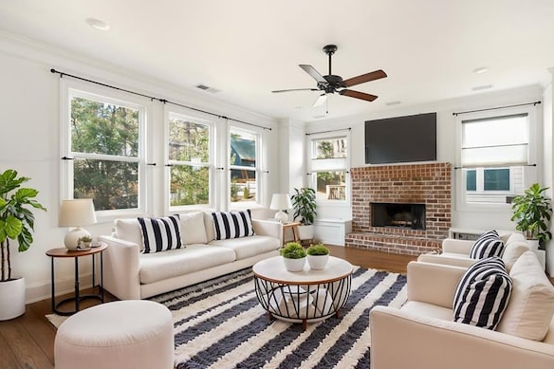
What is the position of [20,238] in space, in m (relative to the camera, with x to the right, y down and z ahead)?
(-2.33, 0.49, 2.79)

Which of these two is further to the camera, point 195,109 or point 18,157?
point 195,109

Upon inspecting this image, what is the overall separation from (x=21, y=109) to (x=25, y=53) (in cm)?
57

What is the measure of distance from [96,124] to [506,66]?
5102 mm

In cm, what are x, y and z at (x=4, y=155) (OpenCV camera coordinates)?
(-264, -28, 298)

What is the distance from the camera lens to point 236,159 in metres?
5.64

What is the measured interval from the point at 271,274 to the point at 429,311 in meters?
1.21

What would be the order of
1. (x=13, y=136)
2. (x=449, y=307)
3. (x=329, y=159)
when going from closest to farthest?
(x=449, y=307)
(x=13, y=136)
(x=329, y=159)

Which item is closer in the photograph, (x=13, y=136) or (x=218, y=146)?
(x=13, y=136)

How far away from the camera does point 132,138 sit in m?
4.09

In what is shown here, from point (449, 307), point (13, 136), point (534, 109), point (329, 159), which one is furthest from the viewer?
point (329, 159)

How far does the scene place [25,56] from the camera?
10.2 feet

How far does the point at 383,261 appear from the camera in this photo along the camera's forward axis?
15.2ft

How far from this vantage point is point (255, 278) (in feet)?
8.83

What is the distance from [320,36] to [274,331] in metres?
2.70

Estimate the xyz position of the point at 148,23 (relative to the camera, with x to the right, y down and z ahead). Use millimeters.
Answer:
(-1144, -1440, 2706)

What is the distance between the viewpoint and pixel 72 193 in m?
3.48

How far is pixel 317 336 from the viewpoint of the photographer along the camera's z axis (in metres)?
2.32

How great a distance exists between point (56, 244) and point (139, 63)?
88.5 inches

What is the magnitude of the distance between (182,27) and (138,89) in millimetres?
1605

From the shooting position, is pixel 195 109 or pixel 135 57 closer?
pixel 135 57

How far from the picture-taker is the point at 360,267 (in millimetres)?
4258

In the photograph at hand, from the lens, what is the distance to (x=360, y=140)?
6.08 metres
